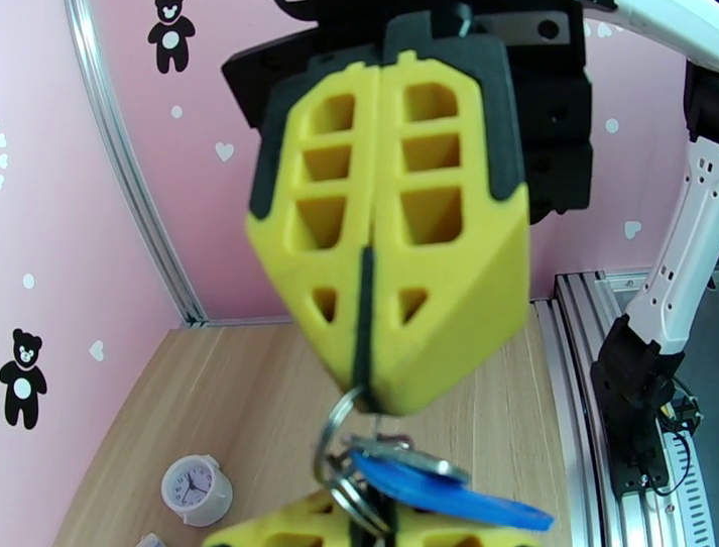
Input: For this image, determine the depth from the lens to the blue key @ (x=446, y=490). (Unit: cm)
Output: 6.4 centimetres.
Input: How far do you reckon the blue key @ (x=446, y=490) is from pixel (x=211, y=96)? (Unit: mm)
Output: Looks like 692 millimetres.
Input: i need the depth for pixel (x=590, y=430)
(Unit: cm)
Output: It's roughly 41.9 centimetres from the lens.
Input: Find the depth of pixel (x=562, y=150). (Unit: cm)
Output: 10.5 centimetres.
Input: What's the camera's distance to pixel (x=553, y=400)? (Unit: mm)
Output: About 468 millimetres.
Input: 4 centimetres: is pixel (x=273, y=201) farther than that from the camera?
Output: Yes.
